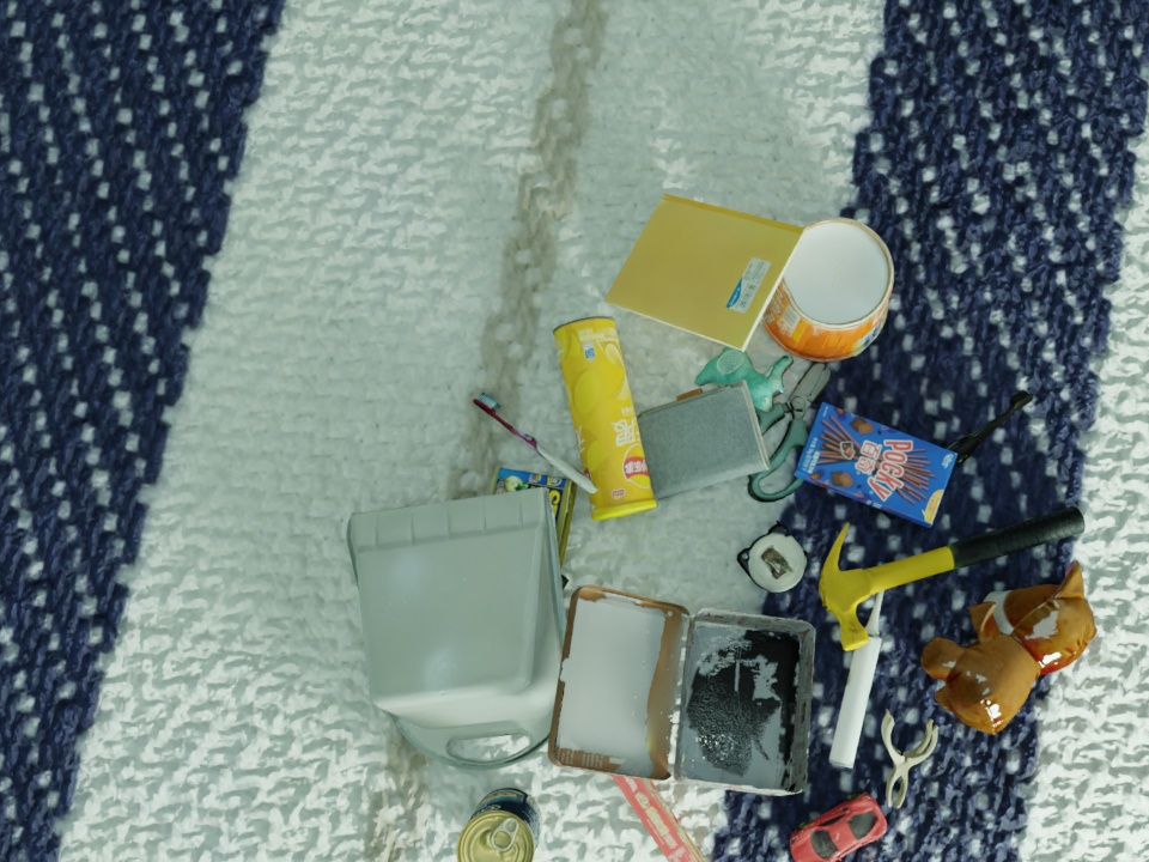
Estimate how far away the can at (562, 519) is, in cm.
117.7
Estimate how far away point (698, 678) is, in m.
1.059
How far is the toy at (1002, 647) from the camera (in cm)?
115.6
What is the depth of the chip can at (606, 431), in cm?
118.4
